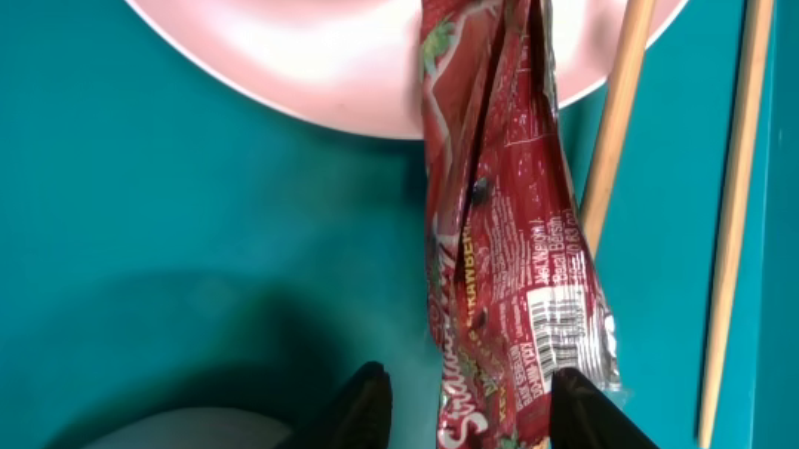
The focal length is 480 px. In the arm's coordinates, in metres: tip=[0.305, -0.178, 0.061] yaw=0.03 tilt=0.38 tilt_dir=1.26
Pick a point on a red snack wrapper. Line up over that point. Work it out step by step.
Red snack wrapper: pixel (519, 311)
Going straight down, the gripper lands at: (461, 362)
Error right in the picture ≈ 0.017 m
Error up in the picture ≈ 0.005 m
Picture right, in the arm's axes = (cos(yaw), sin(yaw)) = (cos(0.03), sin(0.03)) = (1.000, 0.030)
Picture up, in the arm's axes = (-sin(yaw), cos(yaw)) = (-0.030, 1.000)
Move = error right · picture right + error up · picture up = 0.017 · (1.000, 0.030) + 0.005 · (-0.030, 1.000) = (0.017, 0.006) m
Target = tip + move = (0.305, -0.178) + (0.017, 0.006) = (0.322, -0.172) m
Distance to move = √(0.017² + 0.006²) = 0.018 m
Lined up before the move (within 0.02 m)? 0.018 < 0.02, so yes
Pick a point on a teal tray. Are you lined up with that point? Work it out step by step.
Teal tray: pixel (209, 223)
Going straight down, the gripper lands at: (461, 362)
Error right in the picture ≈ -0.073 m
Error up in the picture ≈ 0.026 m
Picture right, in the arm's axes = (cos(yaw), sin(yaw)) = (cos(0.03), sin(0.03)) = (1.000, 0.030)
Picture up, in the arm's axes = (-sin(yaw), cos(yaw)) = (-0.030, 1.000)
Move = error right · picture right + error up · picture up = -0.073 · (1.000, 0.030) + 0.026 · (-0.030, 1.000) = (-0.074, 0.024) m
Target = tip + move = (0.305, -0.178) + (-0.074, 0.024) = (0.231, -0.154) m
Distance to move = √((-0.074)² + 0.024²) = 0.078 m
Lined up (within 0.02 m)? 0.078 ≥ 0.02, so no
